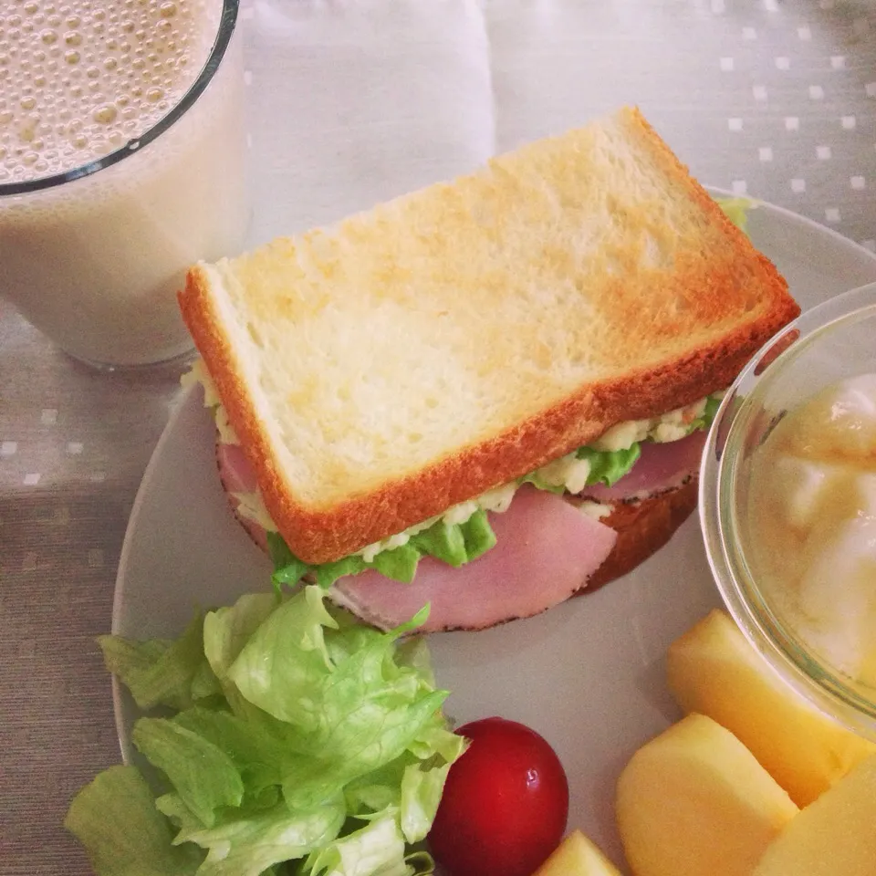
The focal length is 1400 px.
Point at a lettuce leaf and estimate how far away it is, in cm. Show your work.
Pixel: (390, 559)
Opposite edges: (275, 572), (494, 537)
Size in pixels = √((494 - 275)² + (572 - 537)²) = 222 px
Real size ≈ 4.6 cm
Depth = focal length × real size / size in pixels = 1400 × 4.6 / 222 = 29.0 cm
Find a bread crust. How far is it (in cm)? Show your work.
Pixel: (516, 439)
Opposite edges: (261, 484), (795, 307)
Size in pixels = √((795 - 261)² + (484 - 307)²) = 563 px
Real size ≈ 11.7 cm
Depth = focal length × real size / size in pixels = 1400 × 11.7 / 563 = 29.1 cm
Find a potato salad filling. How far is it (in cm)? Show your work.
Pixel: (471, 516)
Opposite edges: (245, 516), (708, 425)
Size in pixels = √((708 - 245)² + (516 - 425)²) = 472 px
Real size ≈ 9.9 cm
Depth = focal length × real size / size in pixels = 1400 × 9.9 / 472 = 29.4 cm
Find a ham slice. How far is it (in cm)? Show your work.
Pixel: (476, 586)
Opposite edges: (249, 534), (591, 572)
Size in pixels = √((591 - 249)² + (572 - 534)²) = 344 px
Real size ≈ 7.4 cm
Depth = focal length × real size / size in pixels = 1400 × 7.4 / 344 = 30.1 cm
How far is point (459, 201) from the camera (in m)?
0.316
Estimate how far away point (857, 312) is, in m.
0.285
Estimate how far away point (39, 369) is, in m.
0.338
